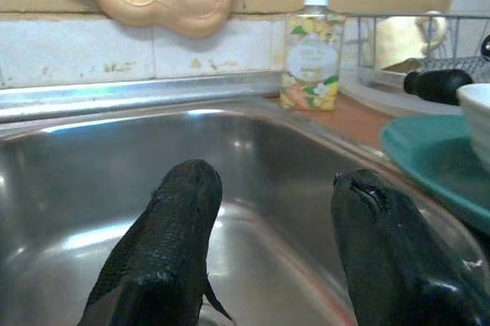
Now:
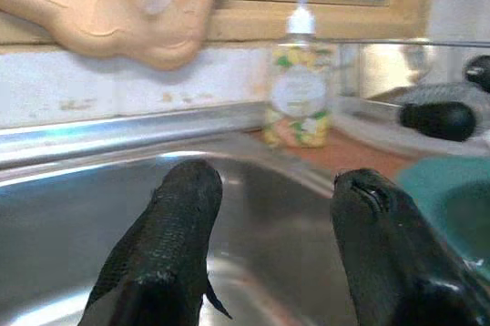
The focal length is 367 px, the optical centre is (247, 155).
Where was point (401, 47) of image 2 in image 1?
[415, 20]
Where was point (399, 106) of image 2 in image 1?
[406, 75]
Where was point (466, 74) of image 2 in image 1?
[481, 48]
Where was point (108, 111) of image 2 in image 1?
[145, 74]
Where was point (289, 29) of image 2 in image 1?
[305, 1]
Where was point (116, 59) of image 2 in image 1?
[152, 27]
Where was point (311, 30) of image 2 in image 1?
[326, 2]
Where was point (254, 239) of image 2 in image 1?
[267, 188]
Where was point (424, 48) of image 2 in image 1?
[437, 21]
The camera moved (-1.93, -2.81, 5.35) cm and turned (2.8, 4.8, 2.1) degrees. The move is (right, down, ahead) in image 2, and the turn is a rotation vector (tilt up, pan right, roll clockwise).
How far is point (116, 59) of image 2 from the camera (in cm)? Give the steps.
Same point in image 1: (152, 27)
Lens distortion: small
With the camera's turn undone = (152, 27) rotated by (-2.8, -4.8, -2.1) degrees = (116, 48)
Shift in y = 48 - 59 = -11 px
Pixels from centre = 48 - 155 = -107 px
Depth = (focal length · move down - pixels from centre · move ahead) / shift = (367 · (-2.81) - (-107) · 5.35) / (-11) = (-1031.27 - (-572.45)) / (-11) = -458.82 / (-11) = 41.7 cm
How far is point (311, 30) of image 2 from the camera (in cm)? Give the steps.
Same point in image 1: (326, 2)
Lens distortion: small
With the camera's turn undone = (326, 2) rotated by (-2.8, -4.8, -2.1) degrees = (288, 22)
Shift in x = 288 - 311 = -23 px
Pixels from centre = 288 - 247 = 41 px
Depth = (focal length · move right - pixels from centre · move ahead) / shift = (367 · (-1.93) - 41 · 5.35) / (-23) = (-708.31 - 219.35) / (-23) = -927.66 / (-23) = 40.3 cm
